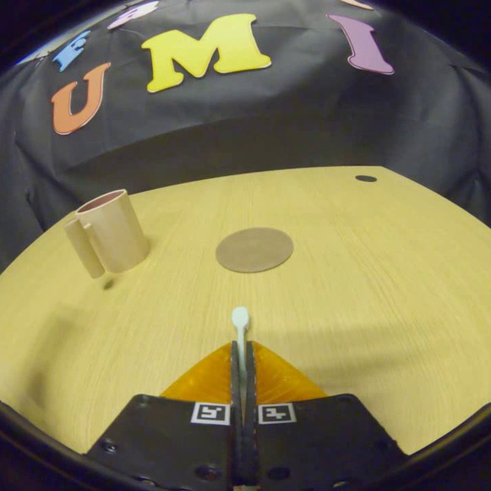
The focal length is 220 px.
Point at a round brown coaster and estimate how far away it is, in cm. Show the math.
Pixel: (254, 249)
Edges: (215, 250), (292, 250)
Apparent size = 292 - 215 = 77 px
Physical size ~ 9.5 cm
Distance from the camera = focal length * physical size / apparent size = 220 * 9.5 / 77 = 27.1 cm
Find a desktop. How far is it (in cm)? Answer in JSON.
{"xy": [386, 273], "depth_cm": 19.3}
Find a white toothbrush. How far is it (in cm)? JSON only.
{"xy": [240, 323], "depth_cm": 16.2}
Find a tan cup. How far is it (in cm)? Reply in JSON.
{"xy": [112, 230], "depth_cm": 23.2}
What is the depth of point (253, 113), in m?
0.47
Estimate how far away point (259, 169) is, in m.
0.60
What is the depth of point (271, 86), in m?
0.41
